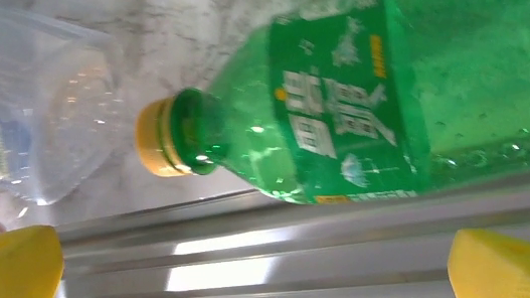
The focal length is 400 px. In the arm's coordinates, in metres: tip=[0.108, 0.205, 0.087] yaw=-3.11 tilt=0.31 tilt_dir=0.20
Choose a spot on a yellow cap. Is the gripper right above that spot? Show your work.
Yellow cap: at (154, 142)
Where the gripper would land: (279, 191)
Gap right in the picture: about -0.049 m
Gap up in the picture: about -0.003 m
Picture right, in the arm's axes = (cos(yaw), sin(yaw)) = (cos(-3.11), sin(-3.11)) = (-1.000, -0.032)
Picture up, in the arm's axes = (-sin(yaw), cos(yaw)) = (0.032, -1.000)
Move = gap right * picture right + gap up * picture up = -0.049 * (-1.000, -0.032) + (-0.003) * (0.032, -1.000) = (0.049, 0.005) m
New position = tip + move = (0.108, 0.205) + (0.049, 0.005) = (0.157, 0.210) m
Distance to move = sqrt(0.049^2 + 0.005^2) = 0.049 m
Lined up (within 0.02 m)? 0.049 >= 0.02, so no
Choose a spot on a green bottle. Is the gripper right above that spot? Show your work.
Green bottle: at (412, 87)
Where the gripper would land: (279, 191)
Gap right in the picture: about 0.030 m
Gap up in the picture: about 0.035 m
Picture right, in the arm's axes = (cos(yaw), sin(yaw)) = (cos(-3.11), sin(-3.11)) = (-1.000, -0.032)
Picture up, in the arm's axes = (-sin(yaw), cos(yaw)) = (0.032, -1.000)
Move = gap right * picture right + gap up * picture up = 0.030 * (-1.000, -0.032) + 0.035 * (0.032, -1.000) = (-0.029, -0.036) m
New position = tip + move = (0.108, 0.205) + (-0.029, -0.036) = (0.079, 0.169) m
Distance to move = sqrt((-0.029)^2 + (-0.036)^2) = 0.046 m
Lined up (within 0.02 m)? 0.046 >= 0.02, so no
